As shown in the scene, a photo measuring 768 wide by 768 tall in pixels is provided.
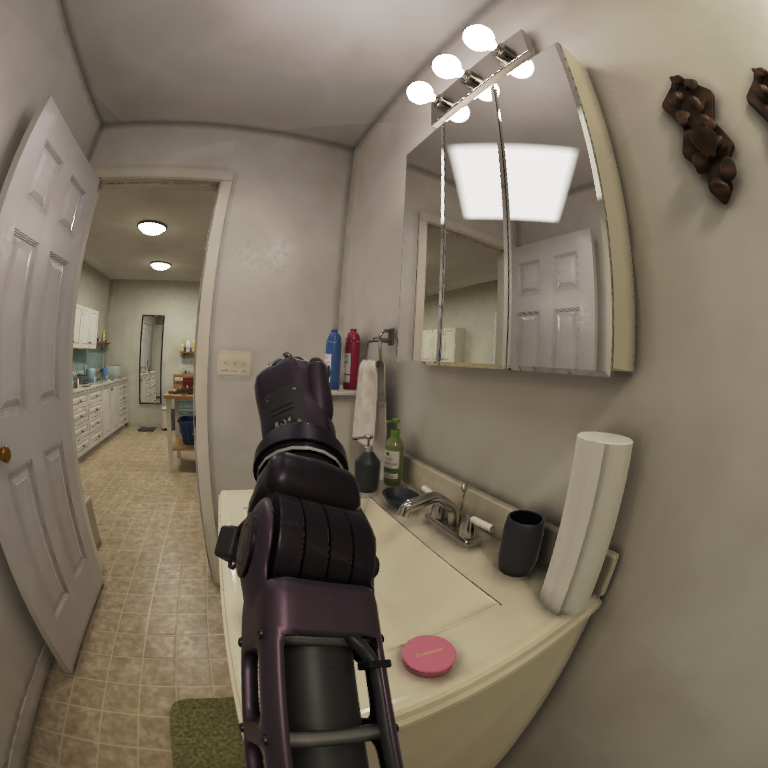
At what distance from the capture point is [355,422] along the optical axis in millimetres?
1170

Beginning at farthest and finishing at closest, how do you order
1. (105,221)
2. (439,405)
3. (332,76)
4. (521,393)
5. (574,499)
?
(105,221), (332,76), (439,405), (521,393), (574,499)

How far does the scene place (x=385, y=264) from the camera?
1.194 metres

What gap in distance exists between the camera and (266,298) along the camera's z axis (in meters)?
1.491

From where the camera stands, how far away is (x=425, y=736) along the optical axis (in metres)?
0.261

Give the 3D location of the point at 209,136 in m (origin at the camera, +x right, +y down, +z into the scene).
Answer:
(-0.919, -1.304, 1.234)

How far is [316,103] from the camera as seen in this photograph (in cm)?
117.5

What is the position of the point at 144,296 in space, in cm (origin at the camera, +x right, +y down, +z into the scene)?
(-404.3, -147.7, 445.3)

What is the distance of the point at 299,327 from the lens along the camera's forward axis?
1.578 meters

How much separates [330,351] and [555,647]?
1148 millimetres

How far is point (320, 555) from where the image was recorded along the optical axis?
0.136m

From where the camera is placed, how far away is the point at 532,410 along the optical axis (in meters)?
0.600

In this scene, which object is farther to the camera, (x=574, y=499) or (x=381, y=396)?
(x=381, y=396)

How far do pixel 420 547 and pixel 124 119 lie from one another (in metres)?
2.284

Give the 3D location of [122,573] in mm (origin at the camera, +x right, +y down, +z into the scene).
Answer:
(-1506, 1091, 1266)

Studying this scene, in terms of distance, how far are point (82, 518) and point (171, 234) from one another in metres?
2.862

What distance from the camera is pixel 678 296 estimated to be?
33.4cm

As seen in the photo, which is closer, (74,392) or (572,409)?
(572,409)

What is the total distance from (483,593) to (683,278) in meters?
0.579

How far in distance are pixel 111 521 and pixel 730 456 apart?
305.5 centimetres

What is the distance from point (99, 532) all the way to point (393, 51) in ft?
10.489

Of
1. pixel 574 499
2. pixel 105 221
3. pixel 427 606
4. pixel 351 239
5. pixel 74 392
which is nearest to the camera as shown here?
pixel 574 499

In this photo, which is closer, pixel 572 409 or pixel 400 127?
pixel 572 409
